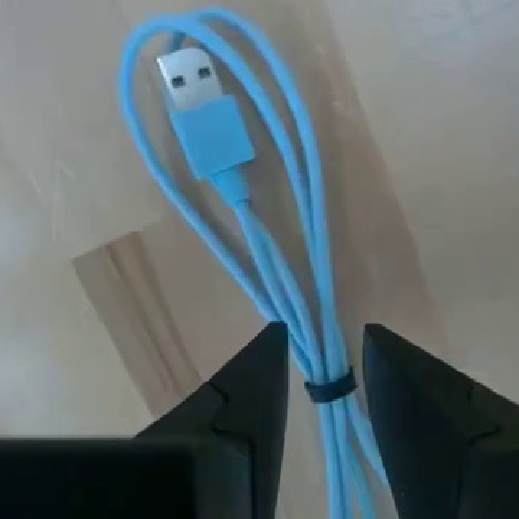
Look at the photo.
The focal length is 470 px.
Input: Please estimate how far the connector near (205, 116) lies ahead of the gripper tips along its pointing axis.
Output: 13 mm
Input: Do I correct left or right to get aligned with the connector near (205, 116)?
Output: left
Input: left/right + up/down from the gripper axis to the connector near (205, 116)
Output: left 28 mm / up 49 mm
